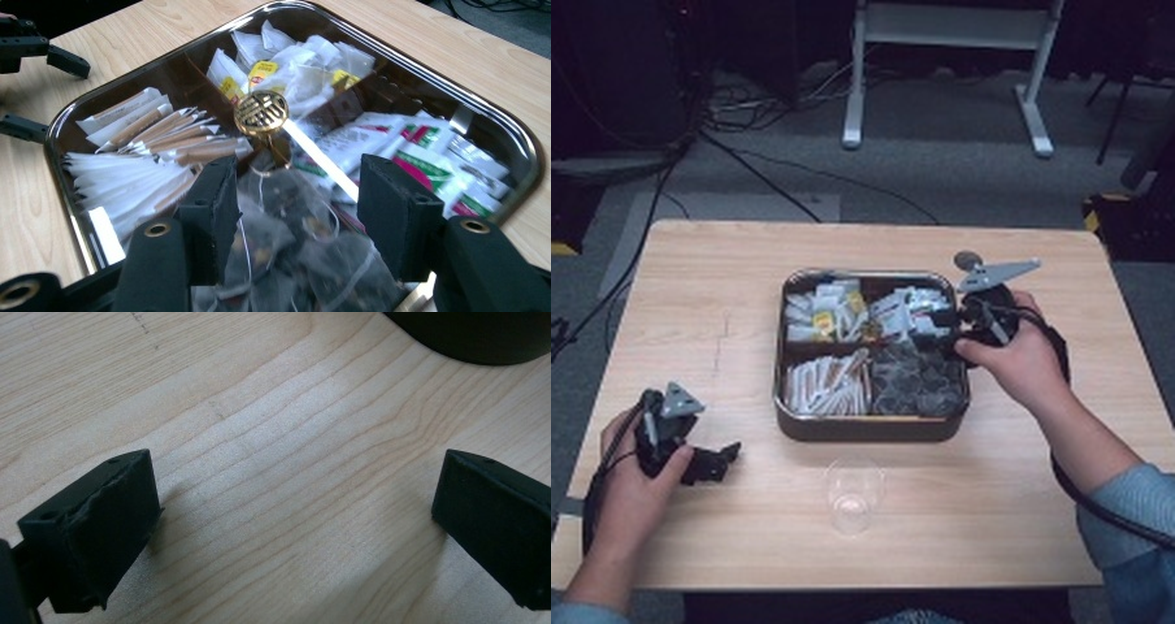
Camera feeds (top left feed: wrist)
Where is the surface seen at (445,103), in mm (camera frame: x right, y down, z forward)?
(124, -38, 204)

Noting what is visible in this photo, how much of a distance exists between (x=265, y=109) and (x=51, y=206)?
214mm

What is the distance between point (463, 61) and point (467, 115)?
0.14m

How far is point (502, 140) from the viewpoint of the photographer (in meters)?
0.18

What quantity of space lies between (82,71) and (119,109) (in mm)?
156

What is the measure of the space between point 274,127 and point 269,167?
0.104ft

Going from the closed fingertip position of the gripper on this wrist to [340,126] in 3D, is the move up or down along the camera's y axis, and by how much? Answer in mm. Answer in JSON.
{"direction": "up", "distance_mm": 31}

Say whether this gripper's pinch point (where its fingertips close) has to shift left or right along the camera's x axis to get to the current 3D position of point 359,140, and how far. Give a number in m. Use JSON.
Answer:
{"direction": "right", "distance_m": 0.051}

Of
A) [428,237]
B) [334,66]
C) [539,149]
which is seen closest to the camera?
[428,237]

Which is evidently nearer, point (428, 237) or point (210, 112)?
point (428, 237)

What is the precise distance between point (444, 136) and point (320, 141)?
0.278 ft

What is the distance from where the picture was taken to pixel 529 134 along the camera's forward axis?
0.541 feet

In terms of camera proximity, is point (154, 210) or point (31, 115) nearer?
point (154, 210)

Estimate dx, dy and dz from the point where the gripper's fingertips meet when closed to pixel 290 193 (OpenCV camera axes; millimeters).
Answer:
(0, 15, 55)

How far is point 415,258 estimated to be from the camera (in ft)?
0.23

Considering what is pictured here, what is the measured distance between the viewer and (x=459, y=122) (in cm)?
19.8

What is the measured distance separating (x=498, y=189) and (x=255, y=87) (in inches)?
6.66

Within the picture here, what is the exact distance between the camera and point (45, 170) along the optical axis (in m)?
0.26

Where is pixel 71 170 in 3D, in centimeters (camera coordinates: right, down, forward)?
(-14.0, 1.0, 19.3)

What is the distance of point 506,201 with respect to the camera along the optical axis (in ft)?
0.49

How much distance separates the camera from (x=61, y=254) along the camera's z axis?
0.715 ft

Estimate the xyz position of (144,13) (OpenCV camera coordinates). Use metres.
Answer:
(-0.188, -0.204, 0.402)

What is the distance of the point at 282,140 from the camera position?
0.651ft

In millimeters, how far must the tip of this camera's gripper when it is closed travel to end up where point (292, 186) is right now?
58

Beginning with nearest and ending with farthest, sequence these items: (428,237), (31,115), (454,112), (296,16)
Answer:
(428,237) → (454,112) → (296,16) → (31,115)

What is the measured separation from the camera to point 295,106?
211mm

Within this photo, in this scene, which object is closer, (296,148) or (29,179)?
(296,148)
